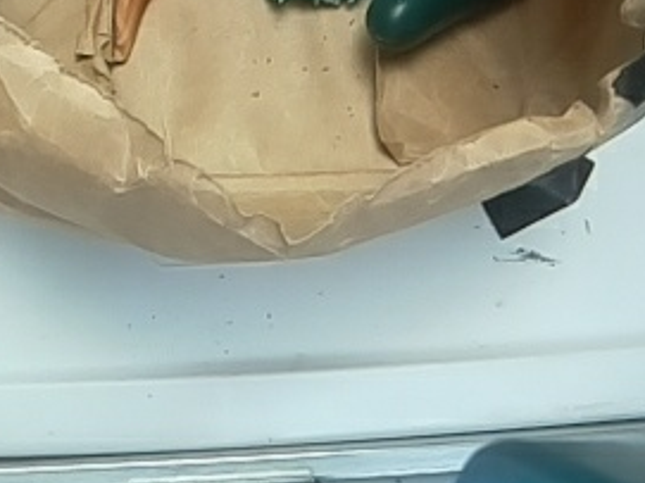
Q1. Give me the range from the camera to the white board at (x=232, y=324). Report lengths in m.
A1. About 0.289 m

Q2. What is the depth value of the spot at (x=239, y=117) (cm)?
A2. About 29.8 cm

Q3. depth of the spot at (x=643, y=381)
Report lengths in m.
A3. About 0.320 m

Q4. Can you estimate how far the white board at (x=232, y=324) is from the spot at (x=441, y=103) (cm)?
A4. About 11.3 cm

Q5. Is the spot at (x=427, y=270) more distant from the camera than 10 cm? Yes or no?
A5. Yes

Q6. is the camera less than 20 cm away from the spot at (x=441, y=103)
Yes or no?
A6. No

